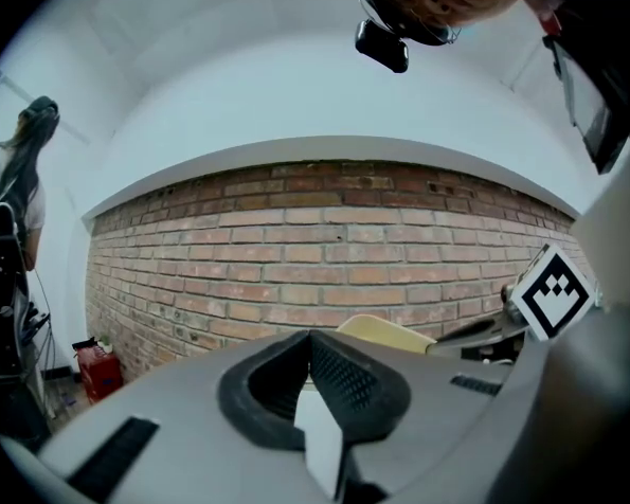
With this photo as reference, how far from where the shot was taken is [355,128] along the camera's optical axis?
0.36 m

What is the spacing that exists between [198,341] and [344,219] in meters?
0.62

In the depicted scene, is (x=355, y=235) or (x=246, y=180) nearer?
(x=355, y=235)

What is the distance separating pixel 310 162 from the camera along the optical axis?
0.50 metres

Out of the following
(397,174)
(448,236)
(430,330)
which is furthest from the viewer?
(397,174)

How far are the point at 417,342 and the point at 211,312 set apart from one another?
1.757 feet

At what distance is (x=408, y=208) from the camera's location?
45.3 centimetres

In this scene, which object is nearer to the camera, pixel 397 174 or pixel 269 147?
pixel 269 147

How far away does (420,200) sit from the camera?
454 millimetres

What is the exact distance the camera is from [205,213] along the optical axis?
0.50 m

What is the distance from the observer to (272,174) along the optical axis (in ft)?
1.66

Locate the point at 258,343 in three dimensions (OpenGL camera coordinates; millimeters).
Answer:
(-33, -55, -85)

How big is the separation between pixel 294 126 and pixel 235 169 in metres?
0.29

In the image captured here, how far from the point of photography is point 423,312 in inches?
15.38

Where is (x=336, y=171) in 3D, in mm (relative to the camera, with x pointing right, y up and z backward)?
(71, 266, -491)

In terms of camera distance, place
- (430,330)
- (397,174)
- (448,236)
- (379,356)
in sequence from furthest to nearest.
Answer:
(397,174) > (448,236) > (430,330) > (379,356)

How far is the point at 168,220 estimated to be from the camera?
1.690 feet

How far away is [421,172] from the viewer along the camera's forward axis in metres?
0.47

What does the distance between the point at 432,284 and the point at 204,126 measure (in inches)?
36.13

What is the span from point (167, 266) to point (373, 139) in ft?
2.65

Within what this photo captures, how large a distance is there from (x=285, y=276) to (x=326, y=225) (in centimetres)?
19.1

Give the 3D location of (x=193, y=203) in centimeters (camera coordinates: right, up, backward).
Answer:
(-47.3, 19.1, -51.5)

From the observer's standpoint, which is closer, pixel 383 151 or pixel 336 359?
pixel 336 359
